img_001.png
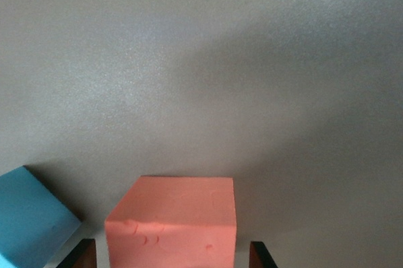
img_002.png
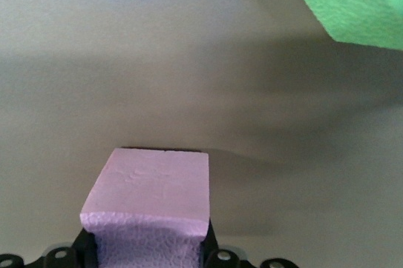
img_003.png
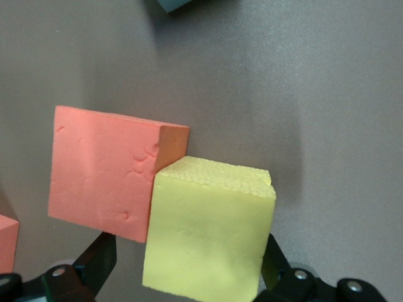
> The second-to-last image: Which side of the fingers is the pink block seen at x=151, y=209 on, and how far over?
3 mm to the right
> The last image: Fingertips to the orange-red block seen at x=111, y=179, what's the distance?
roughly 73 mm
